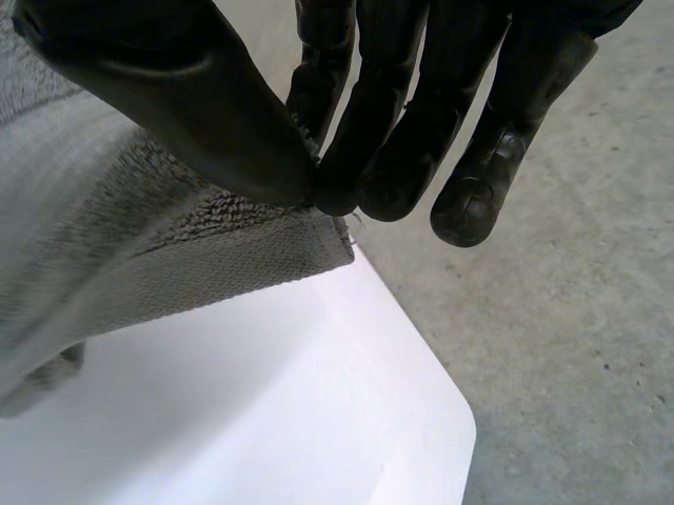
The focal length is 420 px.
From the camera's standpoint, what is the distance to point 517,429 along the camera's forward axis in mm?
652

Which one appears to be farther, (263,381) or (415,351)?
(415,351)

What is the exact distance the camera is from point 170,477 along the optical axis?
0.987ft

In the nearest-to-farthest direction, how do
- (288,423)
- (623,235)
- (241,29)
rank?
(288,423) → (623,235) → (241,29)

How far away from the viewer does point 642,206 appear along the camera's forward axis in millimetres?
505

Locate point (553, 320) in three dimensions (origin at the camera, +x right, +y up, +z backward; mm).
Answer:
(313, -101, -586)

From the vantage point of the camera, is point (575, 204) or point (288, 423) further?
point (575, 204)

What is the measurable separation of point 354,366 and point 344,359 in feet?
0.055

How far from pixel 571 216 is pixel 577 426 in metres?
0.318

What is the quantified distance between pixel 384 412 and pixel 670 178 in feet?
1.448

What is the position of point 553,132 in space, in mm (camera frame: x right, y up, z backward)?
(281, 150, -526)

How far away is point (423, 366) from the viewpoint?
2.074 feet

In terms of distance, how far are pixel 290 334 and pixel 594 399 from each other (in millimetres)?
454

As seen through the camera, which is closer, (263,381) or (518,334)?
(263,381)

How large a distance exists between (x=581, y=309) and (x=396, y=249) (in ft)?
0.894

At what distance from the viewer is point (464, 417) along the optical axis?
0.644 meters

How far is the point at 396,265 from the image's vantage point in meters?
0.671

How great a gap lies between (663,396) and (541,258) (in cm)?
24.0

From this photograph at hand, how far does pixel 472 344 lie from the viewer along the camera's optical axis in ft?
2.130

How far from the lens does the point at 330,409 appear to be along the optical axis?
449 mm

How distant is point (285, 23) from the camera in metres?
0.645

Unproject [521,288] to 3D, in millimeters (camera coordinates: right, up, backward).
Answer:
(271, -57, -594)

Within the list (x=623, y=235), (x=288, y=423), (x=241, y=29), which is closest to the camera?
(x=288, y=423)
